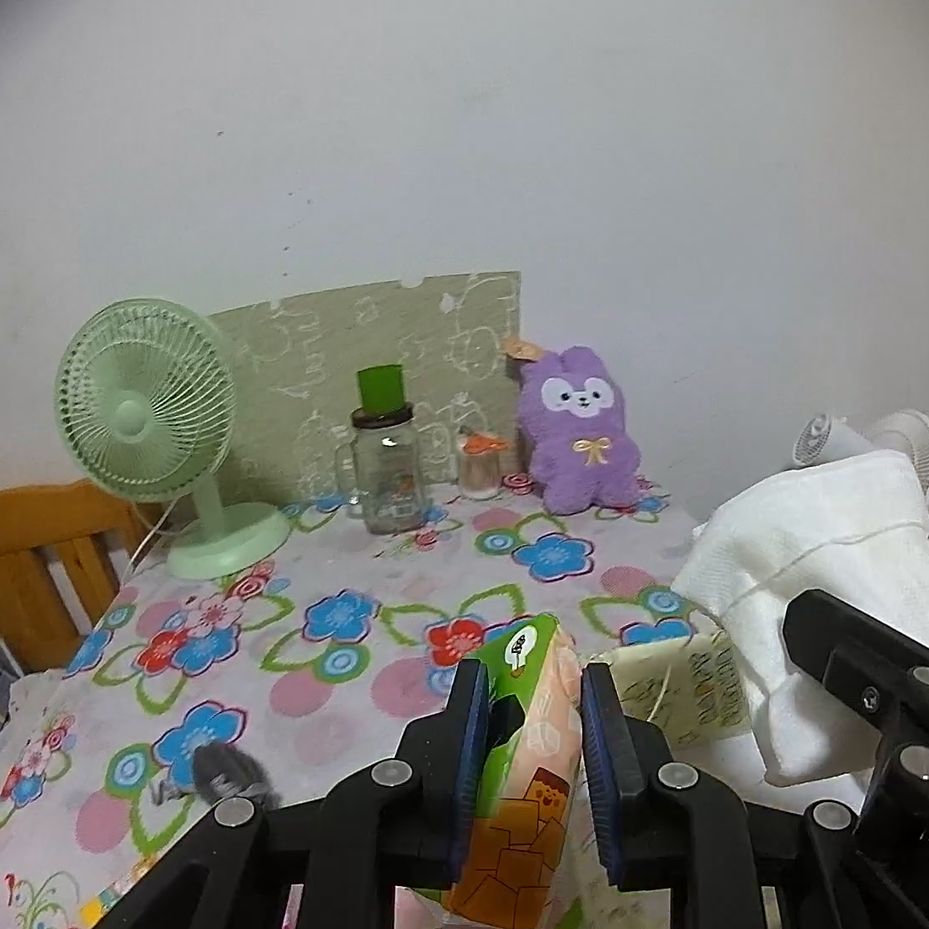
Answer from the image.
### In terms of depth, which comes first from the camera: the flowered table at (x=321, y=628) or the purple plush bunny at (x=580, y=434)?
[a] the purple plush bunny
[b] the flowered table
[b] the flowered table

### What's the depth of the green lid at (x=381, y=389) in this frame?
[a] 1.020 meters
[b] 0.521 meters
[b] 0.521 meters

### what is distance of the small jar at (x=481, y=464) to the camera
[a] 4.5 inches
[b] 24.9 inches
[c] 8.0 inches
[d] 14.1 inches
[b] 24.9 inches

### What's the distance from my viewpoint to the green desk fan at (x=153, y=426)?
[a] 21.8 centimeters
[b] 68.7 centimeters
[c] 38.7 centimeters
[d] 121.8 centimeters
[c] 38.7 centimeters

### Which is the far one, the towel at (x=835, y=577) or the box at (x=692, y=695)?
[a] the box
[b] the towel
[a] the box

